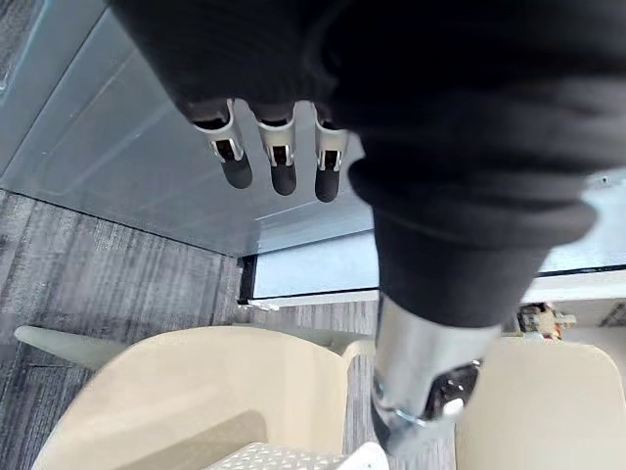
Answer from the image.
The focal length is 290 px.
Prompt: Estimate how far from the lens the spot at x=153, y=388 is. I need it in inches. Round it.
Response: 9 in

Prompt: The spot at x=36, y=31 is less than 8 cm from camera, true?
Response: no

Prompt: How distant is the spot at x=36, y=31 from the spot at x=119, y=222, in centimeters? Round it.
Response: 45 cm

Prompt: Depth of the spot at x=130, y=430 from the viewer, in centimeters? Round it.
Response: 21 cm

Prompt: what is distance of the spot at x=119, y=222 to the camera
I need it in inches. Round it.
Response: 23 in

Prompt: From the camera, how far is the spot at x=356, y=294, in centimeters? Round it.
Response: 60 cm

